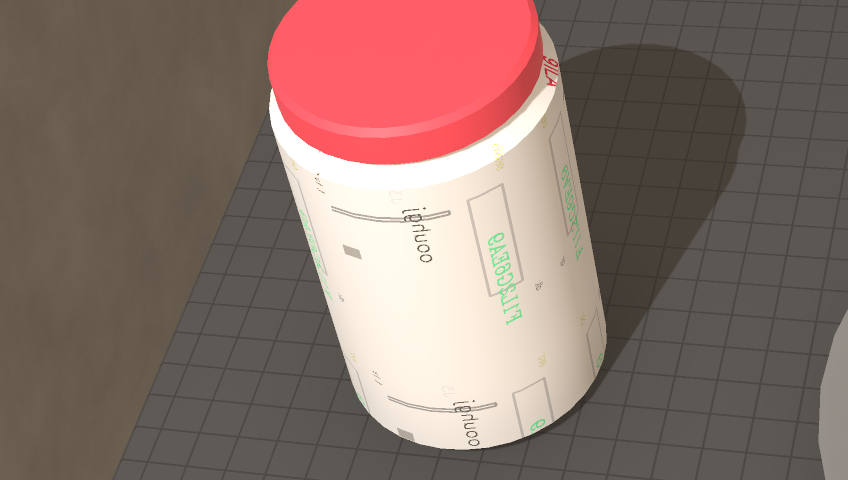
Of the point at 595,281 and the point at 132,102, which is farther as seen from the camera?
the point at 132,102

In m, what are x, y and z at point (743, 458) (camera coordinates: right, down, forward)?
(0.104, 0.071, 0.735)

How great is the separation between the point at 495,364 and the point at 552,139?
0.267ft

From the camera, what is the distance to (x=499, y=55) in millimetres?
663

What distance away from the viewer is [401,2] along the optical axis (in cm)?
68.7

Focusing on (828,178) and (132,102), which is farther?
(132,102)

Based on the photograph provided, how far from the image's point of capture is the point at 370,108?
0.66 m

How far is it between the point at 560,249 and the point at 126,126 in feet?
1.12

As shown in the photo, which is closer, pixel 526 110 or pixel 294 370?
pixel 526 110

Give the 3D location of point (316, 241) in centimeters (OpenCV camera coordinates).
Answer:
(-3.4, 0.0, 70.5)

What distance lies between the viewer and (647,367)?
768 millimetres

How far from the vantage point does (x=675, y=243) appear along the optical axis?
31.67 inches

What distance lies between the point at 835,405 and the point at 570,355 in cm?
8.7

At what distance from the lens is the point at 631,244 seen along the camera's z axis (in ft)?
2.65

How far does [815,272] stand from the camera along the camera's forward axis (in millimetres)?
784

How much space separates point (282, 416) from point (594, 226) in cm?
13.3

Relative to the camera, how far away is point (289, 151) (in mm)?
679
